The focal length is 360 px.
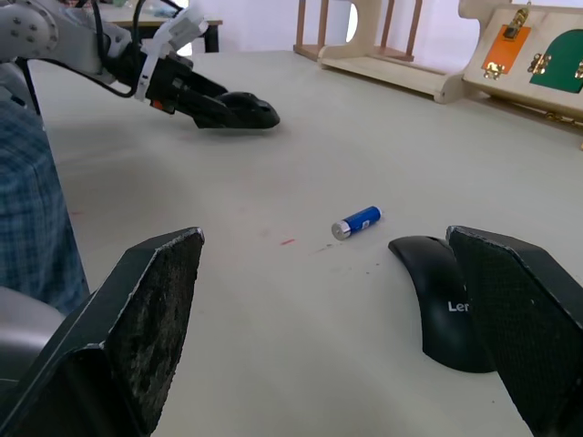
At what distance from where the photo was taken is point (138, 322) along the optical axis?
0.06 metres

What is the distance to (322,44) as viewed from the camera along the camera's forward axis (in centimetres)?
85.2

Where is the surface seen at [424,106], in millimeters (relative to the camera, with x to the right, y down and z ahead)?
(226, -179, 609)

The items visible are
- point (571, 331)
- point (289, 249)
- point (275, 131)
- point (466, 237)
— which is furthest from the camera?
point (275, 131)

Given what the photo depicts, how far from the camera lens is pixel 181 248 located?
8.4cm

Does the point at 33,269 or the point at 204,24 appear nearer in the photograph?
the point at 204,24

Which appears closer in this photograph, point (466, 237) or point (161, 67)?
point (466, 237)

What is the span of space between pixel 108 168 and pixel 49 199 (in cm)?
48.5

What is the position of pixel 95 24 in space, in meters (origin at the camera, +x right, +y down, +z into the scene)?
(-0.205, -0.193, 0.365)

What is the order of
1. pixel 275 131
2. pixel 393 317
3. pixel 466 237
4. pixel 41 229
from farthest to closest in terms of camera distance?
pixel 41 229 > pixel 275 131 > pixel 393 317 > pixel 466 237

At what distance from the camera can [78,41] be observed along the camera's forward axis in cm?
36.1

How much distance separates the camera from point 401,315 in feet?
0.73

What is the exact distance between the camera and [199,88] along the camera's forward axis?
42.8 centimetres

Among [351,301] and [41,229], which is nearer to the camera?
[351,301]

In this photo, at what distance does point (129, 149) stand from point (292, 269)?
0.25 metres

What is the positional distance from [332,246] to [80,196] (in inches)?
8.79

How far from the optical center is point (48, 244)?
751mm

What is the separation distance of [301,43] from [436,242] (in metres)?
0.84

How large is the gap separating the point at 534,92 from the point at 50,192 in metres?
0.90

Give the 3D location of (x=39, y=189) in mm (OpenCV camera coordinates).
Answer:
(-499, -41, 692)

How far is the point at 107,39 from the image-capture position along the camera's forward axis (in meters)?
0.37

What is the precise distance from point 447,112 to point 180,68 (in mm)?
432

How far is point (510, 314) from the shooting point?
7.4cm
